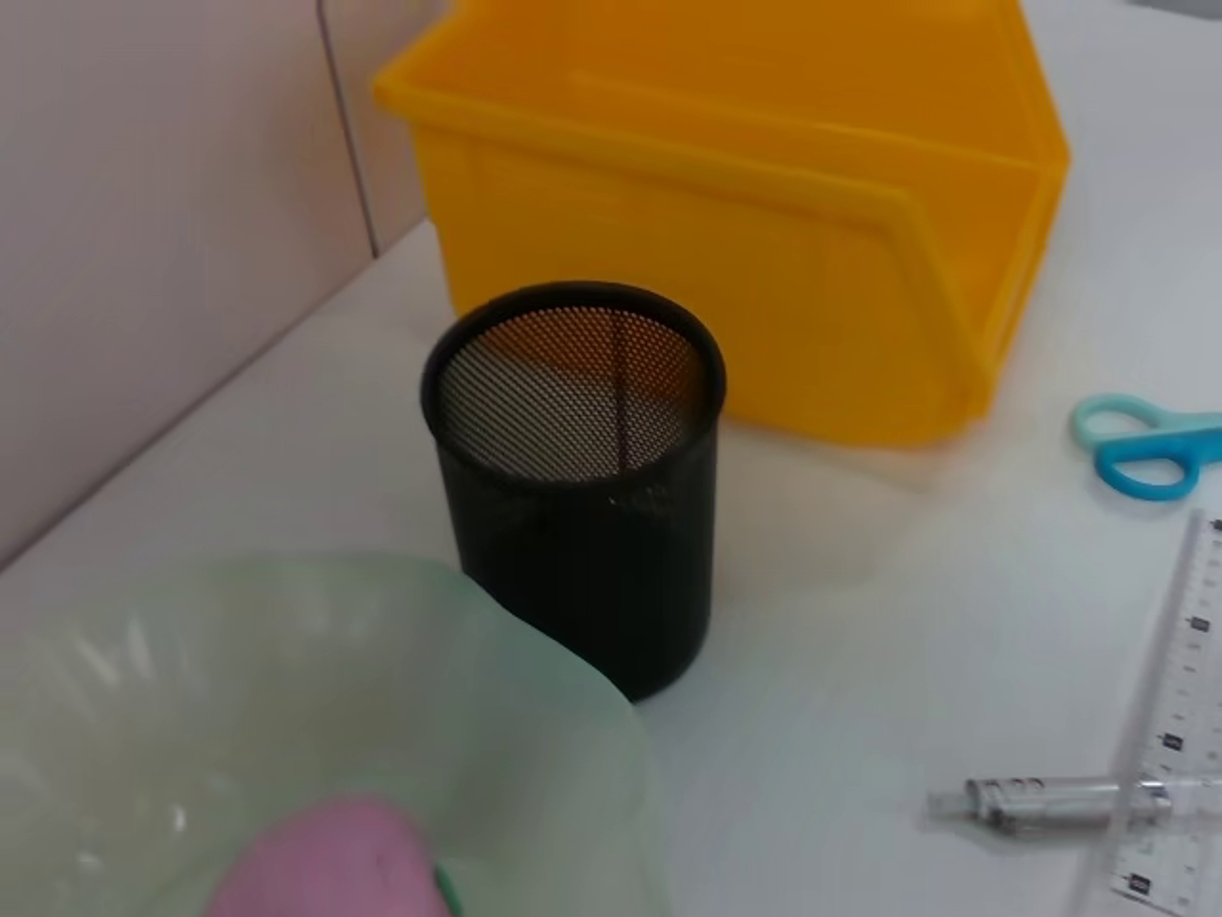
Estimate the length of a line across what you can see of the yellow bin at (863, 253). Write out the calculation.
Real span ≈ 22.7 cm
Edges: (436, 222), (1051, 222)
Apparent span = 1051 - 436 = 615 px
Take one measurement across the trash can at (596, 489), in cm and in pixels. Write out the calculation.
Real span ≈ 7.5 cm
Edges: (443, 479), (713, 498)
Apparent span = √((713 - 443)² + (498 - 479)²) = 271 px
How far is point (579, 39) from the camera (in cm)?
49.4
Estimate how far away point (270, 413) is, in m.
0.457
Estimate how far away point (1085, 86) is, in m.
0.598
